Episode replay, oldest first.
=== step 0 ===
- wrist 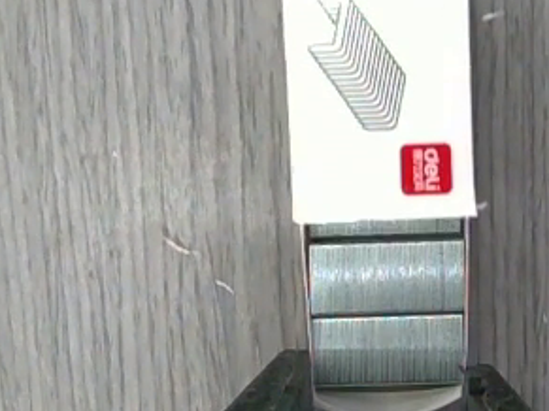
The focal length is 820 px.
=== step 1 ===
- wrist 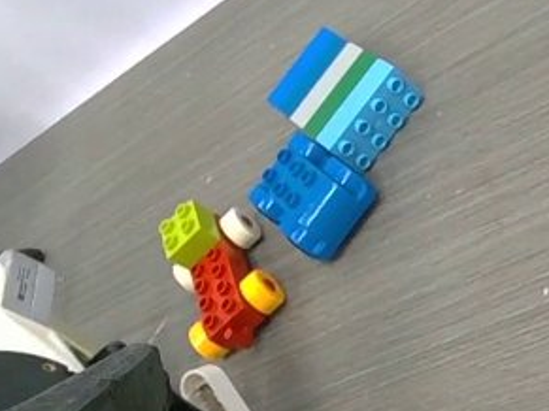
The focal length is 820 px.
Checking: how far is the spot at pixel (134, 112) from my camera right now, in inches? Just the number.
31.2
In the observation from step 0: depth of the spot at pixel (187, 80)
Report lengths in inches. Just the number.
6.1
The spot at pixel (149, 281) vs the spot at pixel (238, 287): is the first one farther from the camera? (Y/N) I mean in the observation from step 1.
Y
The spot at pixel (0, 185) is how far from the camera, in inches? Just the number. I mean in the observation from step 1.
37.2
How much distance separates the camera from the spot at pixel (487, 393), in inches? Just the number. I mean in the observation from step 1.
14.7
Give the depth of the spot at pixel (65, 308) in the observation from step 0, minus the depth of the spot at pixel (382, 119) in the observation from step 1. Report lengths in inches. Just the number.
-13.5
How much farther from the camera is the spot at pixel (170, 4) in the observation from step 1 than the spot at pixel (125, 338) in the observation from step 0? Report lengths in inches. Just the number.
25.7
